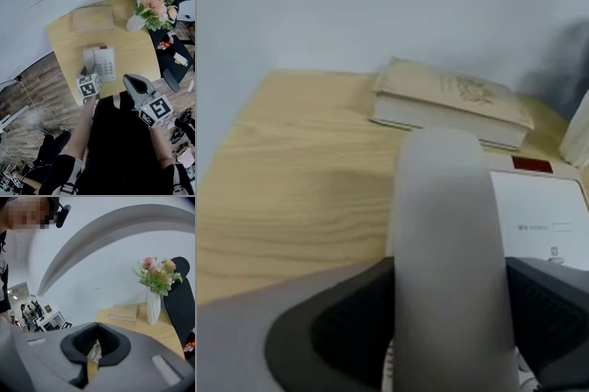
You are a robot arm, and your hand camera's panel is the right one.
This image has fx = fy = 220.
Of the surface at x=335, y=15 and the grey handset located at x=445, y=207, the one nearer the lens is the grey handset located at x=445, y=207.
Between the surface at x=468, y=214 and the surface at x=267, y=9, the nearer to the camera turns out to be the surface at x=468, y=214.
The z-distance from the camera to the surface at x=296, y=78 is three hundred fifty-five millimetres.
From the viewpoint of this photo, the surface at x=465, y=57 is three hundred eighty-four millimetres away.
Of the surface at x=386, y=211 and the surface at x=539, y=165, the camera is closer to the surface at x=539, y=165.
